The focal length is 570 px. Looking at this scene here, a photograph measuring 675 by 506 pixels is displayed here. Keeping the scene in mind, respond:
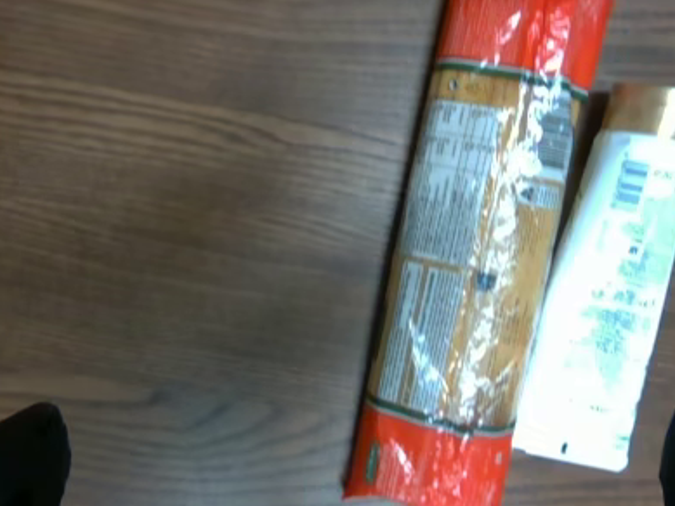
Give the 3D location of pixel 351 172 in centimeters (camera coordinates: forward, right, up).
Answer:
(31.4, 0.8, 4.5)

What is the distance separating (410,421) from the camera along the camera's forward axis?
0.966 feet

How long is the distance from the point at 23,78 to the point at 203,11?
0.104 metres

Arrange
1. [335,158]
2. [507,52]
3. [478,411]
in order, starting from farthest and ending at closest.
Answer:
1. [335,158]
2. [478,411]
3. [507,52]

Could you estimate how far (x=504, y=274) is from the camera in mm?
284

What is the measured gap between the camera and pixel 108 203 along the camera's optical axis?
1.031ft

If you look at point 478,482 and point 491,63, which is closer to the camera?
point 491,63

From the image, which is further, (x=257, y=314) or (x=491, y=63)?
(x=257, y=314)

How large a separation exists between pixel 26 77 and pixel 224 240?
0.137 metres

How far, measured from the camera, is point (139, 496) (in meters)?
0.336

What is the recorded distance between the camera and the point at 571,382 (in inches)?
12.09

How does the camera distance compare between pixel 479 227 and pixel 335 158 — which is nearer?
pixel 479 227

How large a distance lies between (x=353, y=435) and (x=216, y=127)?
0.193m

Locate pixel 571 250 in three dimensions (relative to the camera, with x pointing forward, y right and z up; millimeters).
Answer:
(298, 125, 1)

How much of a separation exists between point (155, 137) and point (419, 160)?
0.473 ft

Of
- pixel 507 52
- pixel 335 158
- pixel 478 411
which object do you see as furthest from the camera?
pixel 335 158

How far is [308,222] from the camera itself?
0.317 metres

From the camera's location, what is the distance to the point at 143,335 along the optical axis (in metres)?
0.324

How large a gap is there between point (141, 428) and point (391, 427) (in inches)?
5.72

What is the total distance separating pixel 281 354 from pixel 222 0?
0.198m

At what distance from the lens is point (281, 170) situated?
1.027 feet

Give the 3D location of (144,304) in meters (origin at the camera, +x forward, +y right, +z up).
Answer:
(0.321, -0.108, -0.029)

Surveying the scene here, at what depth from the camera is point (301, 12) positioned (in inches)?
11.91
